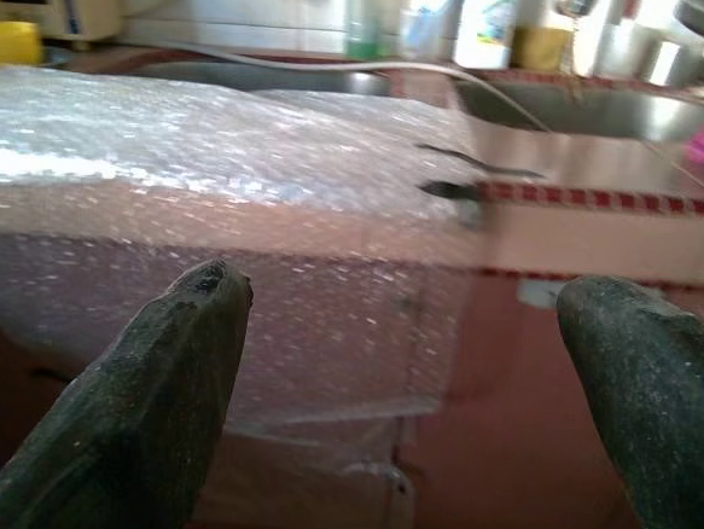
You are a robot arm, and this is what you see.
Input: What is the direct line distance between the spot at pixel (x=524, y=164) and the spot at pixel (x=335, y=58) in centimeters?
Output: ~51 cm
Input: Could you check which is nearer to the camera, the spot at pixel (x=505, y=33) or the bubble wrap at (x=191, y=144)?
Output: The bubble wrap at (x=191, y=144)
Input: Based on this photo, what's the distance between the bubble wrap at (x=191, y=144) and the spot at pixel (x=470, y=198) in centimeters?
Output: ~23 cm
